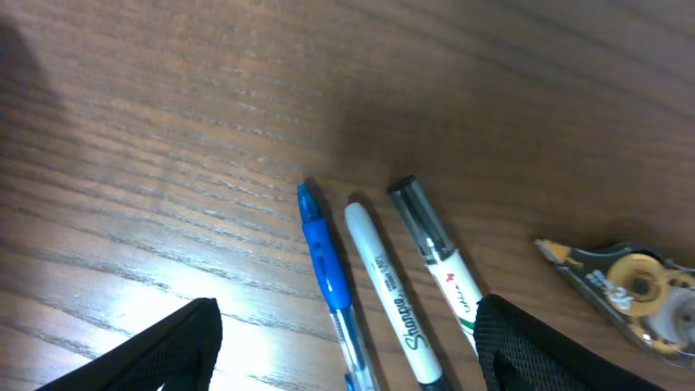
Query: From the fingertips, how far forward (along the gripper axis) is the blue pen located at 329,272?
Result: 55 mm along the approach axis.
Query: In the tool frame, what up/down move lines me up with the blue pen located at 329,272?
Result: The gripper should go 24 mm down.
